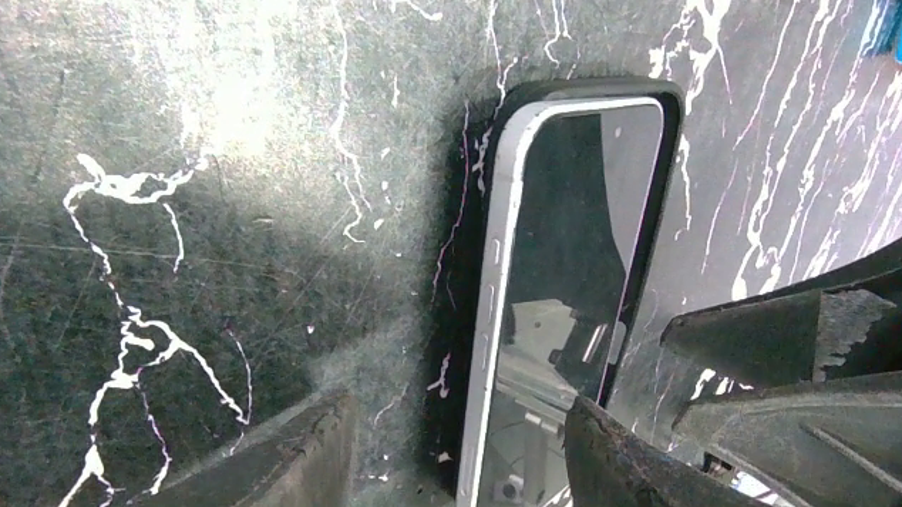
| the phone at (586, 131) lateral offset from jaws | Right: 3.2 cm. |
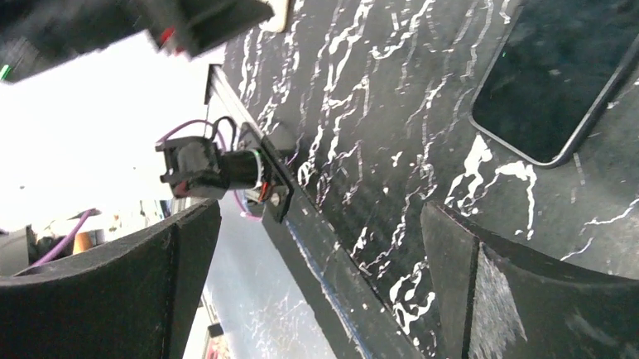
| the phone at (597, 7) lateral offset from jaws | Right: 15.1 cm. |
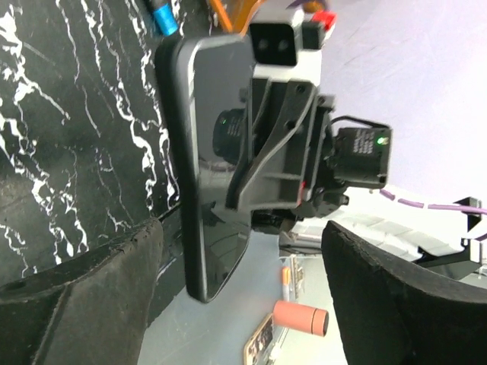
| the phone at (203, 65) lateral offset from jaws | Left: 1.6 cm. |
